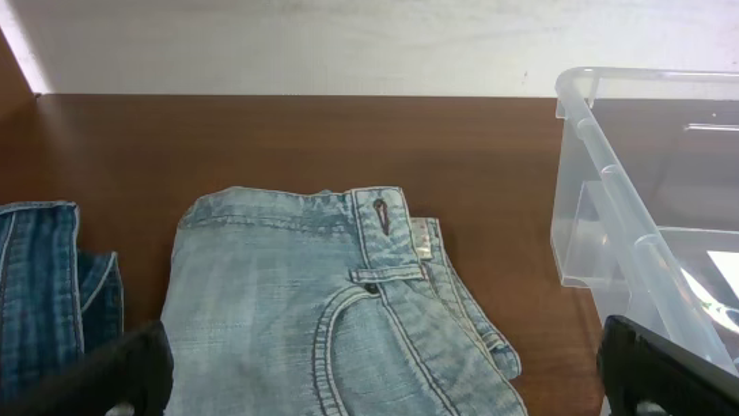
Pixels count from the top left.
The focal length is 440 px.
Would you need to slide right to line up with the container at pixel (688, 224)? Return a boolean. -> True
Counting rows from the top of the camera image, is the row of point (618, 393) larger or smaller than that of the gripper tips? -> Larger
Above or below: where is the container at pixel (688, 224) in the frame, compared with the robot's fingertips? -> Above
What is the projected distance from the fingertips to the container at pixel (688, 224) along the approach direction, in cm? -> 24.3
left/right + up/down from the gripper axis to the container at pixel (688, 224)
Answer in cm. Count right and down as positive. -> (25.0, 11.7)
